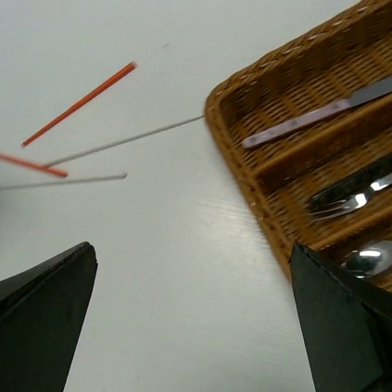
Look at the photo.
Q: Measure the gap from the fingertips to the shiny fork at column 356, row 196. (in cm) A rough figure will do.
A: 25 centimetres.
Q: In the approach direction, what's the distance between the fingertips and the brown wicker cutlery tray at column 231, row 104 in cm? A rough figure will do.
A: 25 centimetres.
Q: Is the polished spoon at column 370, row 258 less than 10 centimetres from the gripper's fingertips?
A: No.
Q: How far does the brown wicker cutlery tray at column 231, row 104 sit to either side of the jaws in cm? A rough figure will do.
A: Right by 3 centimetres.
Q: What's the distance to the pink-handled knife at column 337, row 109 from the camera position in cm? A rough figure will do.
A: 38 centimetres.
